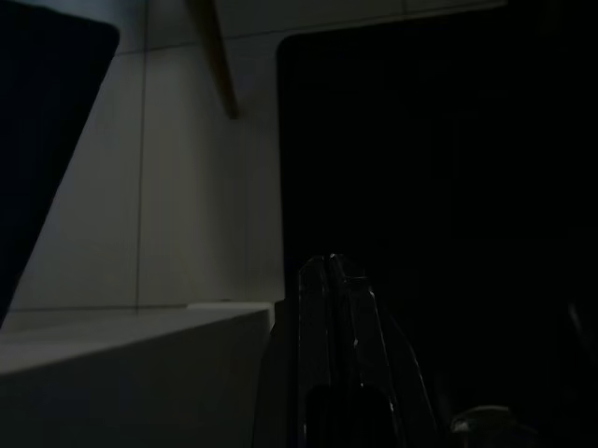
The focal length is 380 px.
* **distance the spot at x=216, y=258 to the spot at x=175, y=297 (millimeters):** 116
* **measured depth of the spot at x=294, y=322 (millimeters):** 75
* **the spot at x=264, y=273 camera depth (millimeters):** 738
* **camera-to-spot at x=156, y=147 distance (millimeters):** 816
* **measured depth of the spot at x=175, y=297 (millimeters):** 758
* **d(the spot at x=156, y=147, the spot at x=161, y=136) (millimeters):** 27
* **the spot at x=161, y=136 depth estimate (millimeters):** 819
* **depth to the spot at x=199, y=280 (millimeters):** 756
